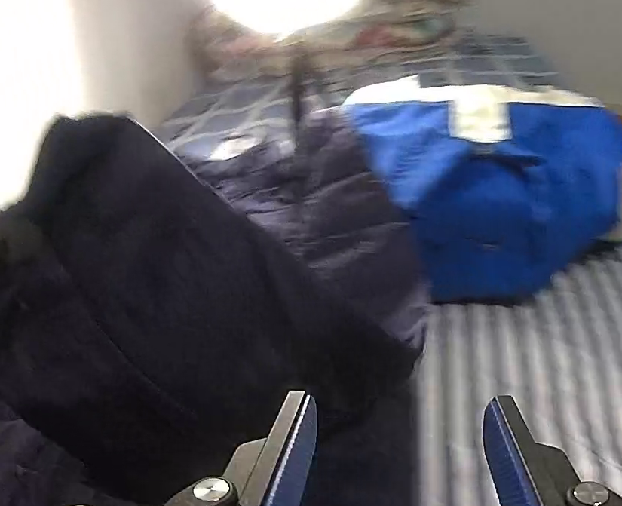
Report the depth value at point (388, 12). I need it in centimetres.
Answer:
Its depth is about 110.7cm.
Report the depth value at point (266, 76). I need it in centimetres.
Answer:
Its depth is about 126.1cm.
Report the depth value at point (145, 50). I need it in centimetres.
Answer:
Its depth is about 105.5cm.
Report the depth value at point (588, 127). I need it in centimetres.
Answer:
Its depth is about 40.7cm.
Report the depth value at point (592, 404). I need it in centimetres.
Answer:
Its depth is about 29.3cm.
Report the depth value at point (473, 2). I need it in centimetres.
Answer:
Its depth is about 145.2cm.
